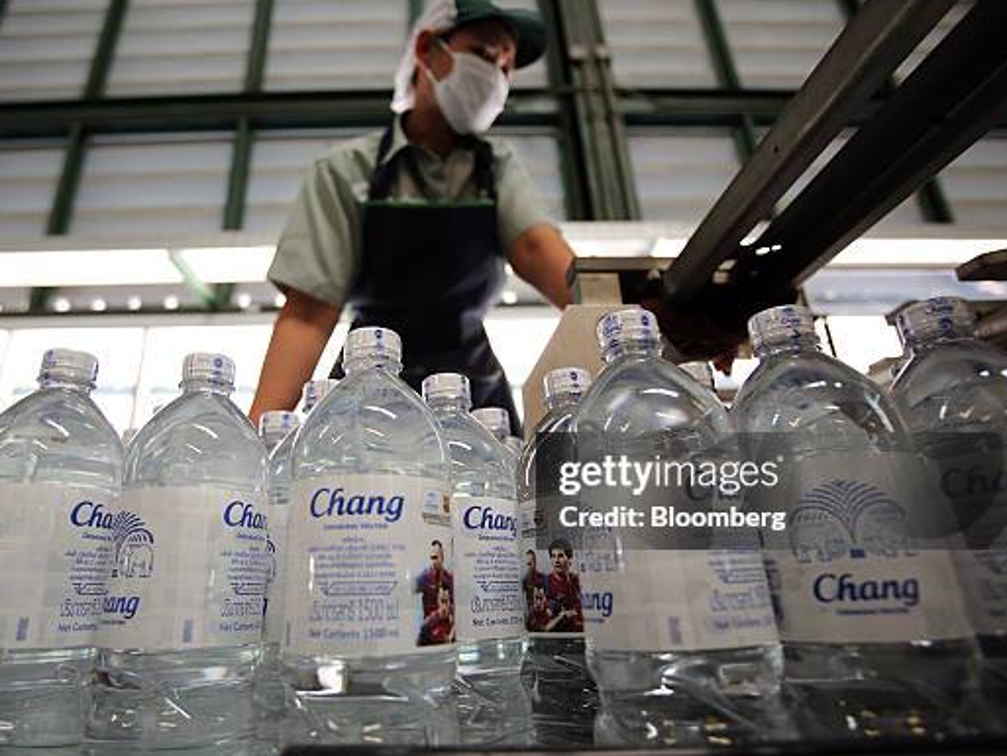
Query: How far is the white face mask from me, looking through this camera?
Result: 142 cm from the camera.
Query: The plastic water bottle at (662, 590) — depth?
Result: Its depth is about 53 cm.
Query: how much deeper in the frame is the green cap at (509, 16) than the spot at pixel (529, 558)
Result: 74 cm, approximately.
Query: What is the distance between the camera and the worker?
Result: I'd estimate 133 cm.
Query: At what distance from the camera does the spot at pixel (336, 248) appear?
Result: Roughly 133 cm from the viewpoint.
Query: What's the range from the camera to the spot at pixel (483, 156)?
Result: 146 cm or so.
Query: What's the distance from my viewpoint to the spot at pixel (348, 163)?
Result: Approximately 140 cm.
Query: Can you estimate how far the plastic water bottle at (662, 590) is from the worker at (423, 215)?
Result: Close to 92 cm.
